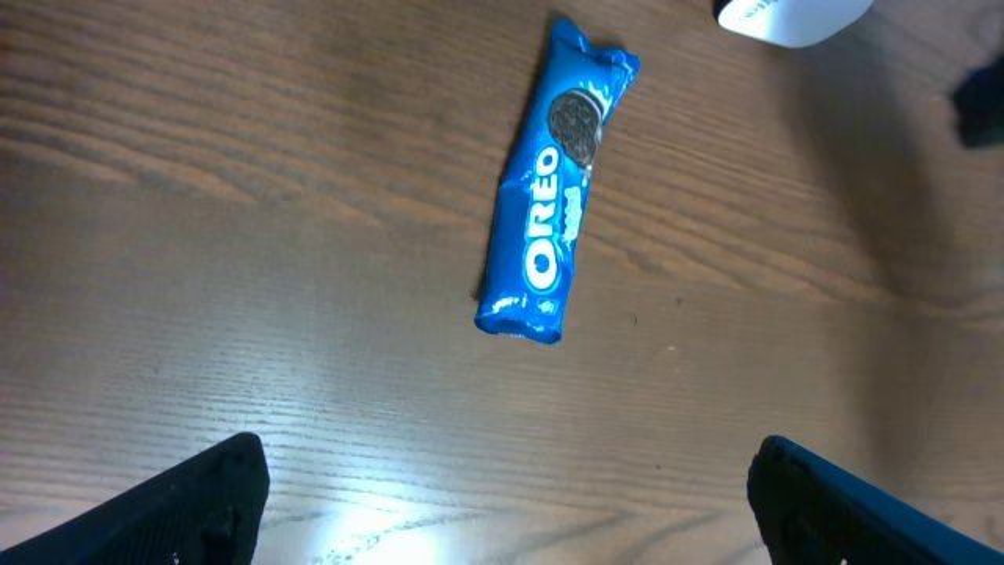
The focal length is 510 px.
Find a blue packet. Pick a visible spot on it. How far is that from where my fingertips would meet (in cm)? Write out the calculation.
Where the fingertips would meet: at (501, 464), depth ~ 9.5 cm
Blue packet: at (590, 72), depth ~ 31.2 cm
Ahead = object depth - fingertip depth = 31.2 - 9.5 = 21.7 cm
Right of the fingertips ~ 5.2 cm
Down from the fingertips ~ -16.3 cm
Straight-line distance = sqrt(ahead**2 + right**2 + down**2) = sqrt(21.7**2 + 5.2**2 + (-16.3)**2) = 27.6 cm
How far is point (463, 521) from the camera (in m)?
0.344
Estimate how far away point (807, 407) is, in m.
0.420
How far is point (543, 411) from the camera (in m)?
0.353
